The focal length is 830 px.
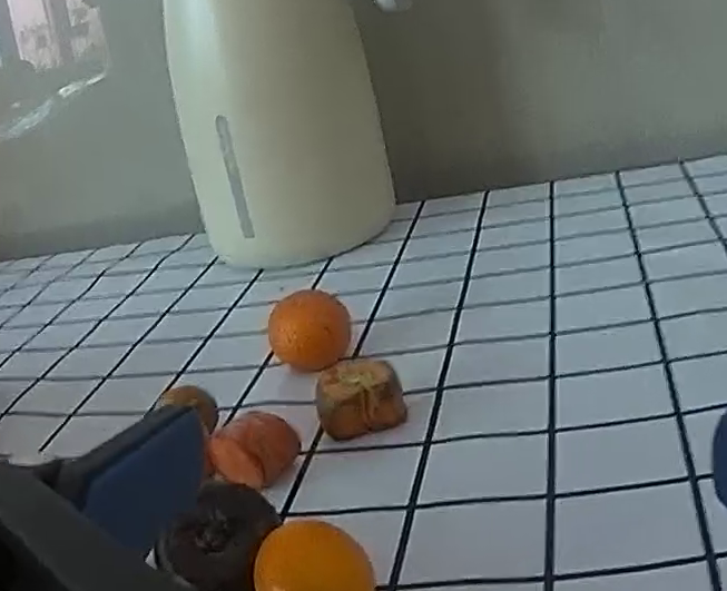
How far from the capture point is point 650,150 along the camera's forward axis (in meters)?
0.583

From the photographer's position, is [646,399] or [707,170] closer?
[646,399]

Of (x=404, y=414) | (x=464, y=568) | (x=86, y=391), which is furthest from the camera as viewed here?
(x=86, y=391)

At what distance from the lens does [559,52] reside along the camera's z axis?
573mm

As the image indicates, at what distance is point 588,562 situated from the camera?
0.228 m

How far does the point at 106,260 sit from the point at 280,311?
1.003 ft

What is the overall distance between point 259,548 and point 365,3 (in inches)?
18.04

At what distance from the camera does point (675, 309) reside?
1.177ft

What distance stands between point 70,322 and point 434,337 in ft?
0.853

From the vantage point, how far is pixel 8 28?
0.665m

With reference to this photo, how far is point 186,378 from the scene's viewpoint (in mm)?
414

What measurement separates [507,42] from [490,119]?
0.193 feet

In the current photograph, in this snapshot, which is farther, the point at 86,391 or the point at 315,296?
the point at 86,391

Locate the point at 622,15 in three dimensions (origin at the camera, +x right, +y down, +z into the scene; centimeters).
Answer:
(18.4, -20.1, 55.2)

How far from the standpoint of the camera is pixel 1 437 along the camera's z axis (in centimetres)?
39.0

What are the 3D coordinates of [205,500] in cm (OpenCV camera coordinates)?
(-5.0, 6.4, 25.2)

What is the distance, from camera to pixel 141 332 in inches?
19.03

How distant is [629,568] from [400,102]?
1.489 feet

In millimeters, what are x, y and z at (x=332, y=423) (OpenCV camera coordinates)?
(-13, 50, 321)

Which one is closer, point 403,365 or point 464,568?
point 464,568

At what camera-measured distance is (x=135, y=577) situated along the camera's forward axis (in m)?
0.071

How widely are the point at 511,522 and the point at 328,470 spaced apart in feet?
0.263

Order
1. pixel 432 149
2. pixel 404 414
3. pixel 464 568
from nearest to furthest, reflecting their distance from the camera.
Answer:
pixel 464 568
pixel 404 414
pixel 432 149
